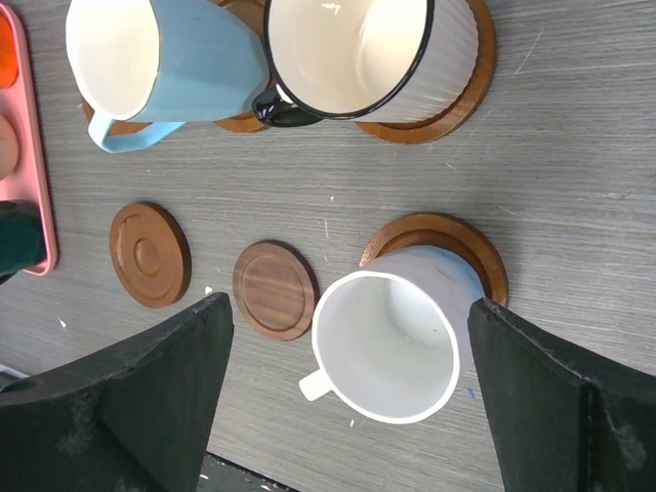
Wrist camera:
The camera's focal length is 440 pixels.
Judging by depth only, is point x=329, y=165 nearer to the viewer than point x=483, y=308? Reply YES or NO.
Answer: NO.
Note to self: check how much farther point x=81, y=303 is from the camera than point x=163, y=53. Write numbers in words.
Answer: Thirteen inches.
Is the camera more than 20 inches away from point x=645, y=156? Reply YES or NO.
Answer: NO.
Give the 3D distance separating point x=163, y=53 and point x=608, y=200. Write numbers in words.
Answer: Ten inches.
